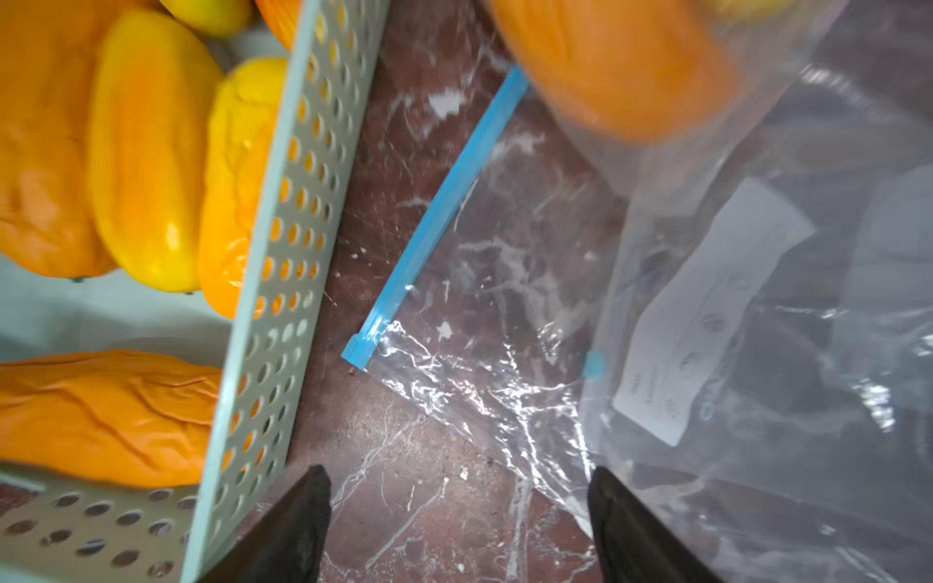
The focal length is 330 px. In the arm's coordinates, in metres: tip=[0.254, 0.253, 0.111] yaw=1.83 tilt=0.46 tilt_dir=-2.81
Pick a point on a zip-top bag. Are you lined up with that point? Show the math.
Zip-top bag: pixel (504, 312)
Spot straight below the gripper: (463, 382)
Offset right in the image ~ 0.024 m
Offset up in the image ~ 0.040 m
Image right, in the arm's axes = (cos(yaw), sin(yaw)) = (cos(1.83), sin(1.83)) = (-0.256, 0.967)
Image up, in the arm's axes = (-sin(yaw), cos(yaw)) = (-0.967, -0.256)
Move = offset right * image right + offset up * image up = 0.024 * (-0.256, 0.967) + 0.040 * (-0.967, -0.256) = (-0.045, 0.013) m
Target = tip + move = (0.254, 0.253) + (-0.045, 0.013) = (0.209, 0.266) m
Length of the move = sqrt((-0.045)**2 + 0.013**2) = 0.047 m
Lined up (within 0.02 m)? 0.047 >= 0.02, so no
